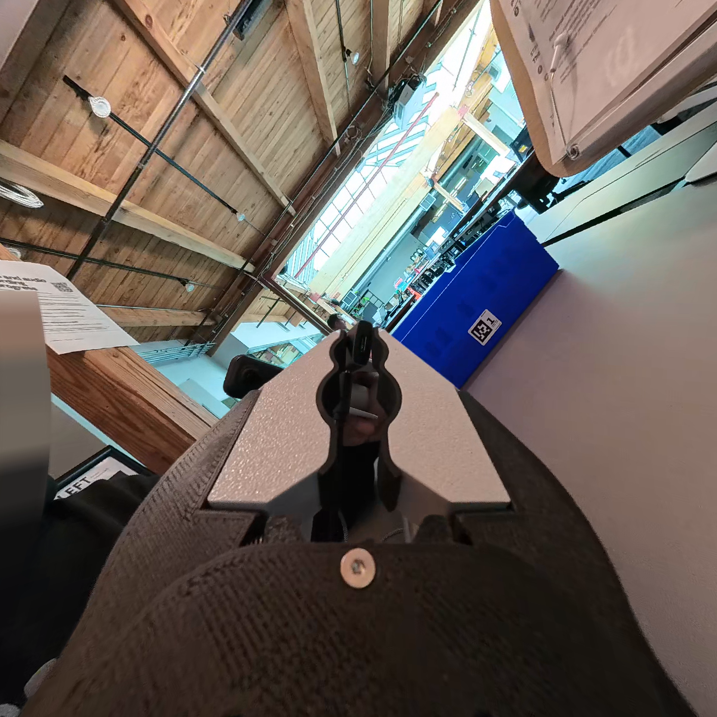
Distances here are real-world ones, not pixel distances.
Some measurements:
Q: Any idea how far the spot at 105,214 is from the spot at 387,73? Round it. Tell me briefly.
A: It's about 4.4 m.
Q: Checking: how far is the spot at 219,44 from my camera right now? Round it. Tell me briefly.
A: 2.1 m or so.
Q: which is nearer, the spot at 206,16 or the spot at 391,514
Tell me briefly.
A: Looks like the spot at 391,514.
